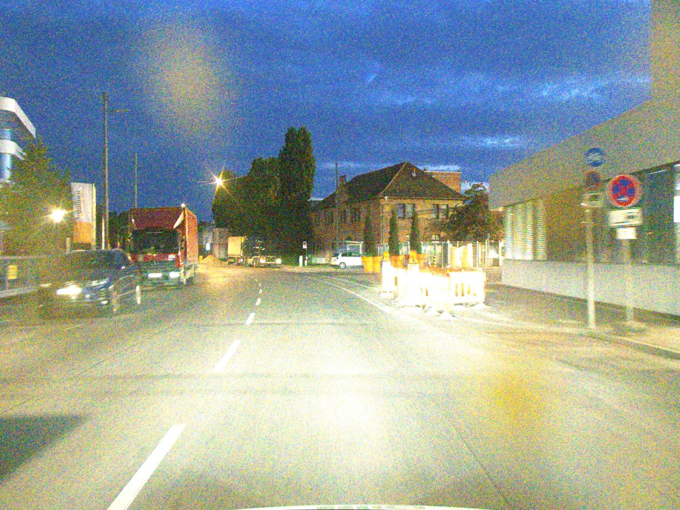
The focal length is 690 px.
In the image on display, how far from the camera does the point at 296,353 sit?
10.6 meters

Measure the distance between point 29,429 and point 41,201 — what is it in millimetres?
41792

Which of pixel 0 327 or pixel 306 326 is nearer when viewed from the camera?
pixel 306 326

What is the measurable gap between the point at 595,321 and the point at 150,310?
12257 millimetres

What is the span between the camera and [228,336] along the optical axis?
12.9m

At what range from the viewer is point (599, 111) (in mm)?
13122

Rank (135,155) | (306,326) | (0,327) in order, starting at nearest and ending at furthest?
(306,326)
(0,327)
(135,155)

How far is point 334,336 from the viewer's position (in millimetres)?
12755

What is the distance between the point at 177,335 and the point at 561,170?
1587 cm

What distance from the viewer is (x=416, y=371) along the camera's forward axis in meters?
9.12

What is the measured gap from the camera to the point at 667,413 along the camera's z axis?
22.7 ft

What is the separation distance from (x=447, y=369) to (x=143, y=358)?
4490 millimetres

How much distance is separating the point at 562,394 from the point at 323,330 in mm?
6647

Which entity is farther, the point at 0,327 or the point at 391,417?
the point at 0,327

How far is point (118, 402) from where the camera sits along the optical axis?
23.7 feet

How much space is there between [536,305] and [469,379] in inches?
465

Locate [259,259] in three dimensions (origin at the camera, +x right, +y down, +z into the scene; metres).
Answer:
(-9.29, 0.48, 78.62)

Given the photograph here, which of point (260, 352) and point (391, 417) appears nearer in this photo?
point (391, 417)

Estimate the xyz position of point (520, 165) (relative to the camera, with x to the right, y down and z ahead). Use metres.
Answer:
(7.59, -3.59, 28.93)

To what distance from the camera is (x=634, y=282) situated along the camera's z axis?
18.4m

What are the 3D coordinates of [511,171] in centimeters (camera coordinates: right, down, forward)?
(754, -353, 3023)

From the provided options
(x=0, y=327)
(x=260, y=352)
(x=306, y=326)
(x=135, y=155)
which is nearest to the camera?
(x=260, y=352)

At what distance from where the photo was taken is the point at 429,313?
60.5ft
